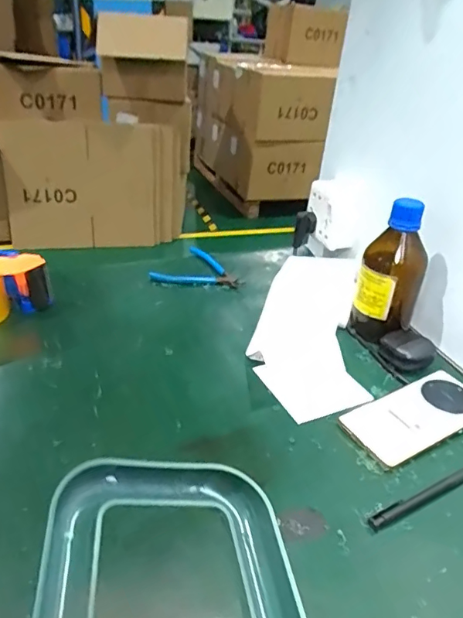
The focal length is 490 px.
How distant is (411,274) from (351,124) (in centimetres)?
29.2

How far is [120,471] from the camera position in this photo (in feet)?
0.829

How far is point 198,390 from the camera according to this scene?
556 mm

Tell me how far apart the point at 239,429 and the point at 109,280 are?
1.140ft

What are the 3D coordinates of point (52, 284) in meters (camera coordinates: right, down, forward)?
(-0.256, -0.035, 0.691)

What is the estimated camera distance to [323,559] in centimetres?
39.1

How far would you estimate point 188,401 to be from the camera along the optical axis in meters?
0.542

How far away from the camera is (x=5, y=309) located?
0.642 m

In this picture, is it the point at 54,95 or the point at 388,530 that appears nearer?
the point at 388,530

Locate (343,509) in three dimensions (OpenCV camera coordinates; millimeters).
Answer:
(101, 180, 437)

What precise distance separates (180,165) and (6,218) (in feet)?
2.918

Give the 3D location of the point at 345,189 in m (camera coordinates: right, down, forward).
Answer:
(0.186, -0.194, 0.813)

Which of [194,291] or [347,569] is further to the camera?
[194,291]

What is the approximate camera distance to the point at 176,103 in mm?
2251

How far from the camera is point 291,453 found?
48.7 cm

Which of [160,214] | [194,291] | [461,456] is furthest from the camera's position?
[160,214]

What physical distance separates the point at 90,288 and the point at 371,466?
1.494ft

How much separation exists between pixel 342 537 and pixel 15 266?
0.505 meters

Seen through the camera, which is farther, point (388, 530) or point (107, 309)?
point (107, 309)

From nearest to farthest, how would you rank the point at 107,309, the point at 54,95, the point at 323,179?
1. the point at 107,309
2. the point at 323,179
3. the point at 54,95

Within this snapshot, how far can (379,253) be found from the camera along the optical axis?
2.087 ft

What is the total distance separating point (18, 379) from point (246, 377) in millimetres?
261

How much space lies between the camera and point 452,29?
59.6 cm
